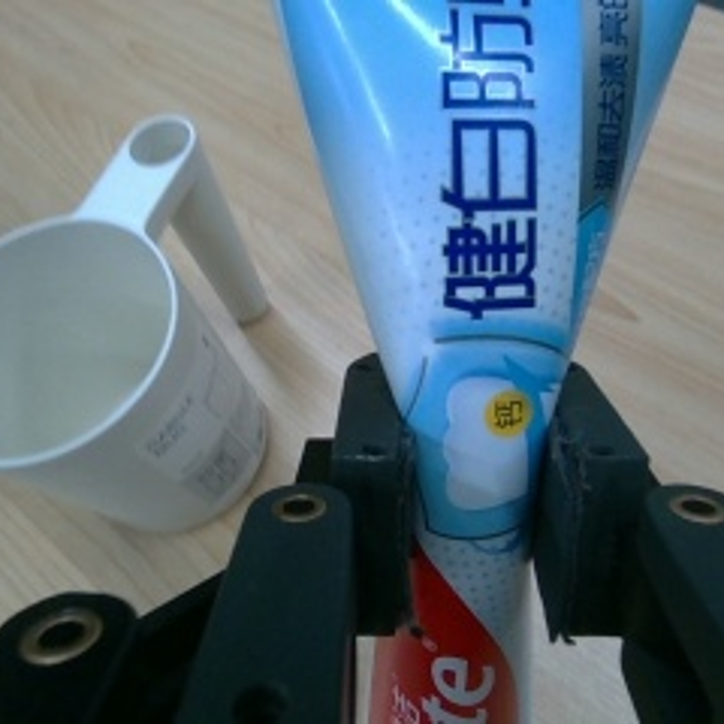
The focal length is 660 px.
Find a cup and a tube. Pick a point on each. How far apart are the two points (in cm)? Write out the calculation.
Cup: pixel (76, 375), depth ≈ 22.8 cm
Tube: pixel (469, 254), depth ≈ 7.4 cm
Offset in the image plane ≈ 12.3 cm
Depth offset = 22.8 − 7.4 = 15.4 cm
Distance = √(offset in the image plane² + depth offset²) = √(12.3² + 15.4²) = 19.7 cm
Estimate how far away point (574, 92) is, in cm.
7.0
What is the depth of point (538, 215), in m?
0.07
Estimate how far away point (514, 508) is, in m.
0.09
